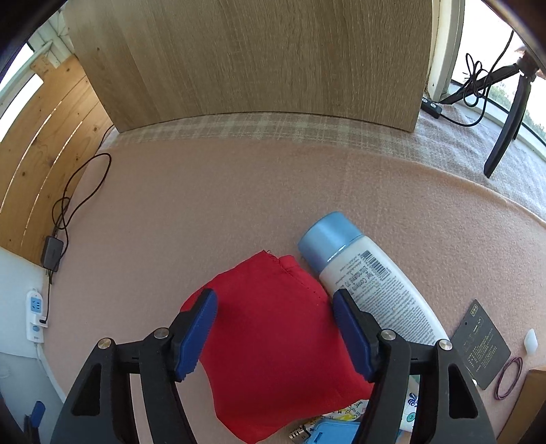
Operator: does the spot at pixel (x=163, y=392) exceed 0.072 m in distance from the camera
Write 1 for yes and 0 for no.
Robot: 0
